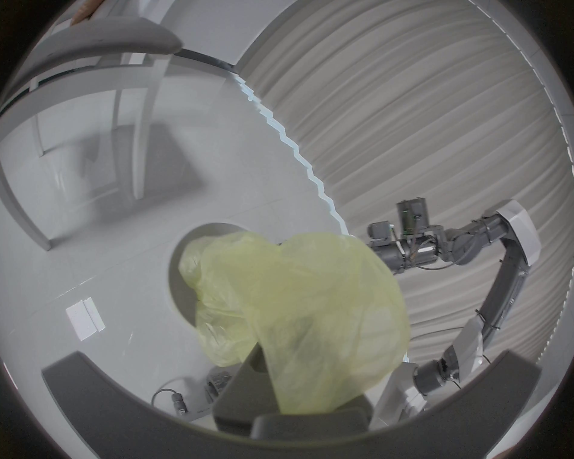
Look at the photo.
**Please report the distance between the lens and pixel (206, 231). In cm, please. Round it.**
28

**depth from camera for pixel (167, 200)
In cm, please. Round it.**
44

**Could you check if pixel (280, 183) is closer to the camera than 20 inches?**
no

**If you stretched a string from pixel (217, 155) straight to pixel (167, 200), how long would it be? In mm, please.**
358

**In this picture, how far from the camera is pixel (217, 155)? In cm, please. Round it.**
68

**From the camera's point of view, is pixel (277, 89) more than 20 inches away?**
yes

